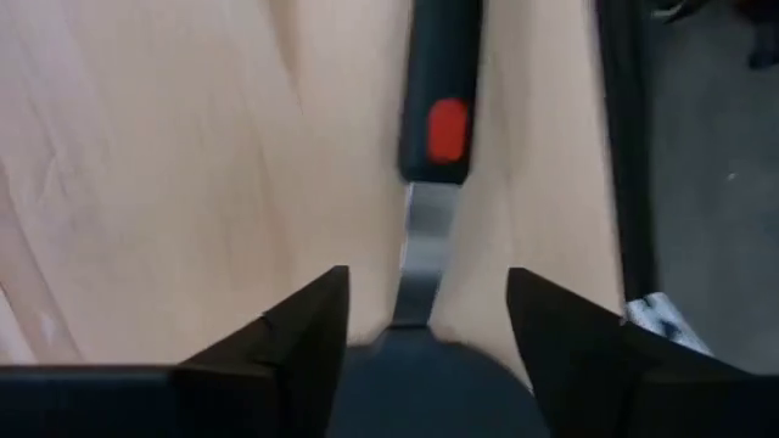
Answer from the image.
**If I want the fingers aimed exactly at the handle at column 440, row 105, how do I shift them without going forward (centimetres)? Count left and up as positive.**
(-0.6, 4.7)

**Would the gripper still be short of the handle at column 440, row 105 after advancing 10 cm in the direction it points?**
no

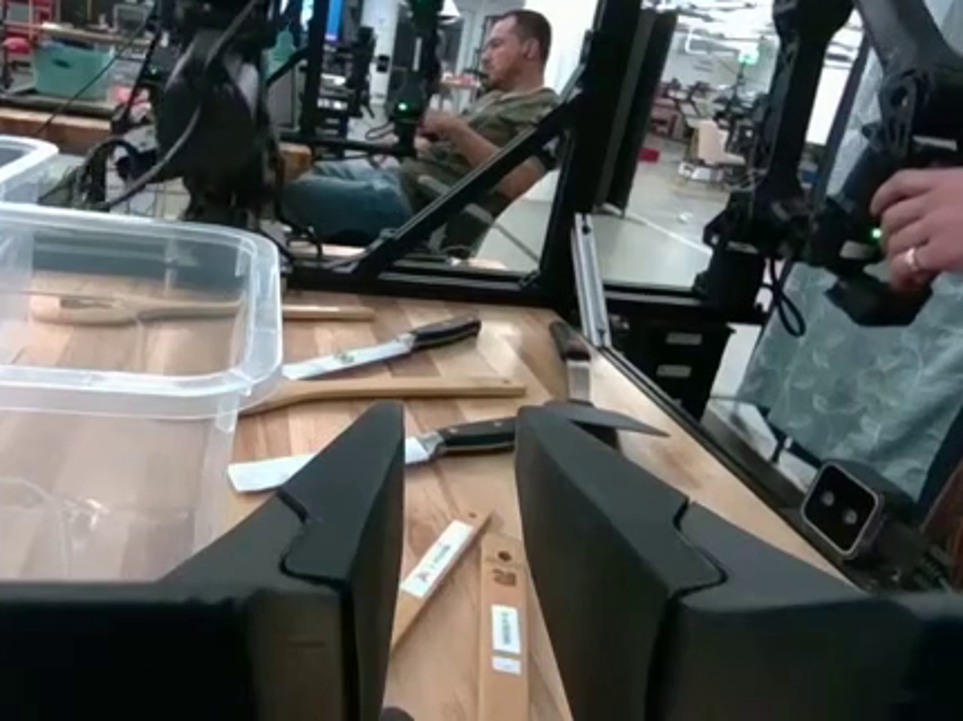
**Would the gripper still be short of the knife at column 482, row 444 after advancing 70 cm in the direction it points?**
no

